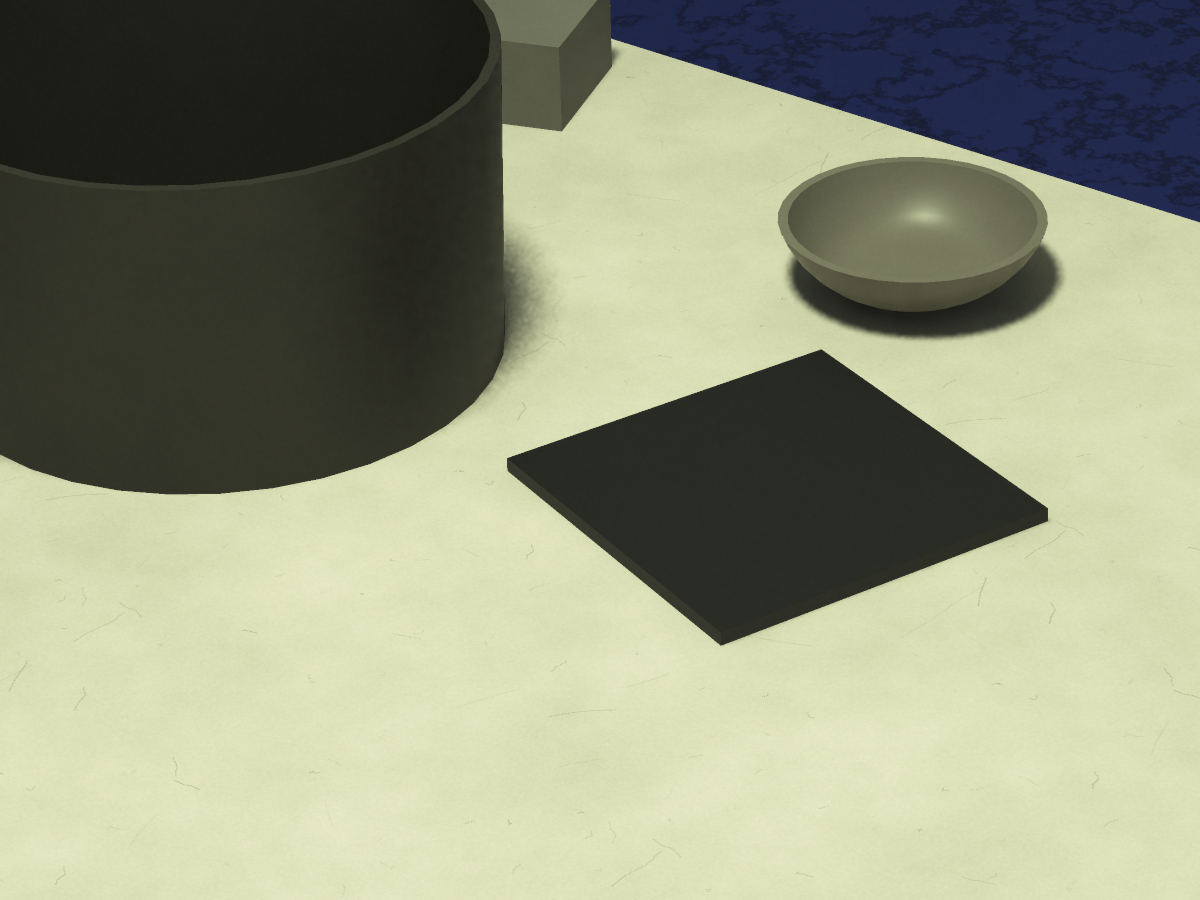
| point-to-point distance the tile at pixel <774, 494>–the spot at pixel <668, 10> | 232.8cm |
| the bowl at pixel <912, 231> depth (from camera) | 123.2cm |
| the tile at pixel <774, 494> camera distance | 110.6cm |
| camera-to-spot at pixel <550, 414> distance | 115.4cm |
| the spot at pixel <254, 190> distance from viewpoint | 107.4cm |
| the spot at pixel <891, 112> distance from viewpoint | 322.8cm |
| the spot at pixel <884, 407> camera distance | 114.4cm |
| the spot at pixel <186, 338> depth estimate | 109.5cm |
